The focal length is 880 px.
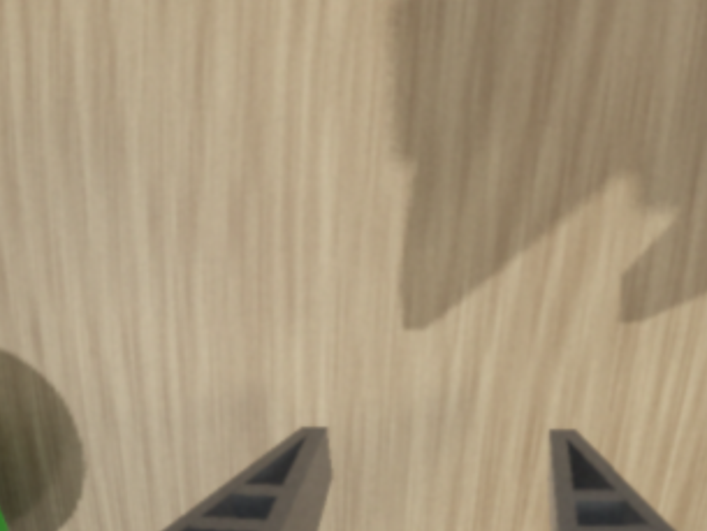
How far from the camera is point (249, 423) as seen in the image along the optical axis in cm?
14.8

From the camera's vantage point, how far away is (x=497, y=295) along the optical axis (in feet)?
0.44

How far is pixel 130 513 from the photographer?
6.26 inches

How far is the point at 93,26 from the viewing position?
0.13m

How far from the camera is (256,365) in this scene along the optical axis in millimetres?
144

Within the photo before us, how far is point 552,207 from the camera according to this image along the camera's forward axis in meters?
0.13
